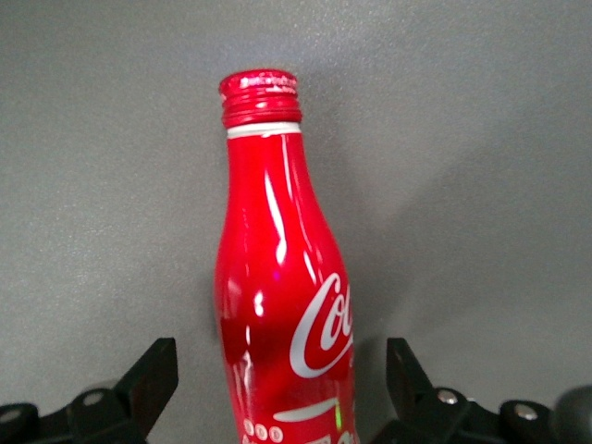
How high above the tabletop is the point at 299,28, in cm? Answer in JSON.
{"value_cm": 0}
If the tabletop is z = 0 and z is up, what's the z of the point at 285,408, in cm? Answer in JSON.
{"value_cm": 5}
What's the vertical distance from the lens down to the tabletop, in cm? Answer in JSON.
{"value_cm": 16}
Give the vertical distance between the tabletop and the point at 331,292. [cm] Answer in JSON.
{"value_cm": 4}
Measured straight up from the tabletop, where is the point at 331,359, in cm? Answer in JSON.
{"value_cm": 4}
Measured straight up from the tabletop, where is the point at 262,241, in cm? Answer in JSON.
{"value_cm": 4}
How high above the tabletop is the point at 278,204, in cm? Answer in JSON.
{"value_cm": 4}
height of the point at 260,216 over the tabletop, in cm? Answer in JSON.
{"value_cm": 4}
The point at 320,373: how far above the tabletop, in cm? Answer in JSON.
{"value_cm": 5}
